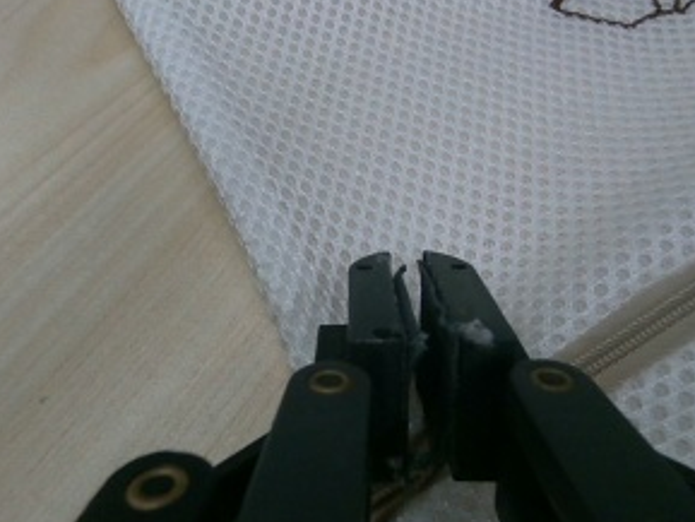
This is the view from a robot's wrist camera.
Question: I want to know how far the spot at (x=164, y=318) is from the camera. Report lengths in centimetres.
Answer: 11

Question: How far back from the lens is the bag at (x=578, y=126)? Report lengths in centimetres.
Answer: 13

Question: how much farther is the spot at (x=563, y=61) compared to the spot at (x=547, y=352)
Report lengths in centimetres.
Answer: 5

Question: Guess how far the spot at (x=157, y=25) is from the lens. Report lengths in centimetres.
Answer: 13

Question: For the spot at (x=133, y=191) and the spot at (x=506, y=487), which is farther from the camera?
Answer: spot at (x=133, y=191)

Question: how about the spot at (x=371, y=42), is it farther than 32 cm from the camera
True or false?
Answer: false

